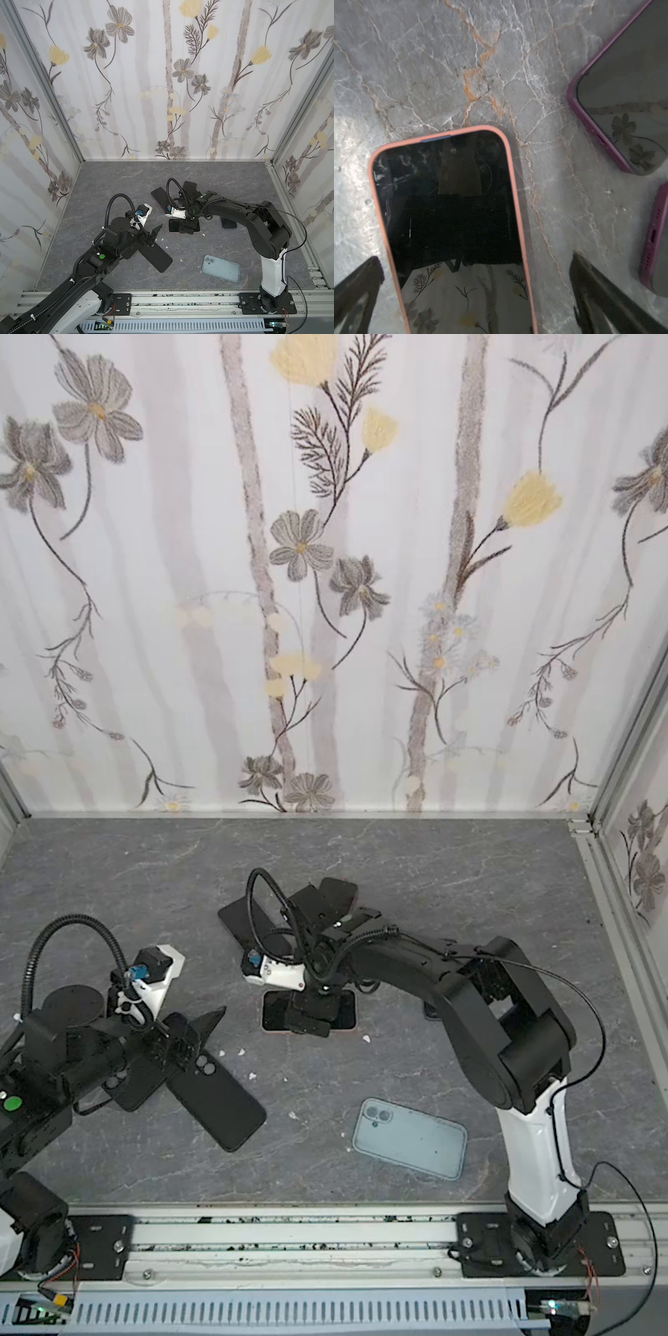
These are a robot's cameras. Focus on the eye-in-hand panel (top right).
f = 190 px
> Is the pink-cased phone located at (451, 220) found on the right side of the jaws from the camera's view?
no
